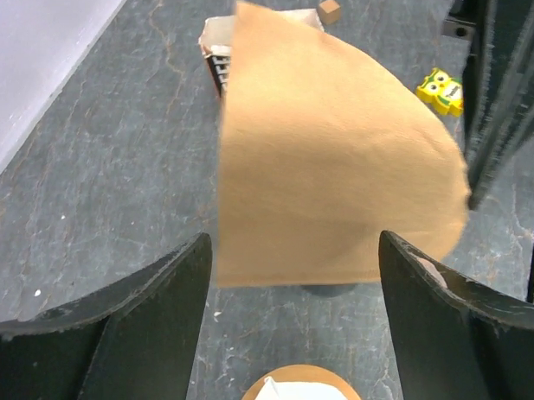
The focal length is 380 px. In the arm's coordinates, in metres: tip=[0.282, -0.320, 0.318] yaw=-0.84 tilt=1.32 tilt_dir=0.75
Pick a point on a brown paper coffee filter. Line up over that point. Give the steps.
Brown paper coffee filter: at (342, 167)
Going straight down, the gripper lands at: (317, 323)
Gap right in the picture: about 0.020 m
Gap up in the picture: about 0.020 m
Picture right, in the arm's axes = (cos(yaw), sin(yaw)) = (cos(-0.84), sin(-0.84)) = (0.667, -0.745)
Picture up, in the arm's axes = (-sin(yaw), cos(yaw)) = (0.745, 0.667)
Move = gap right * picture right + gap up * picture up = 0.020 * (0.667, -0.745) + 0.020 * (0.745, 0.667) = (0.028, -0.002) m
New position = tip + move = (0.282, -0.320) + (0.028, -0.002) = (0.310, -0.322) m
Length of the move = sqrt(0.028^2 + (-0.002)^2) = 0.028 m
Lined up before moving (within 0.02 m)? 0.028 >= 0.02, so no
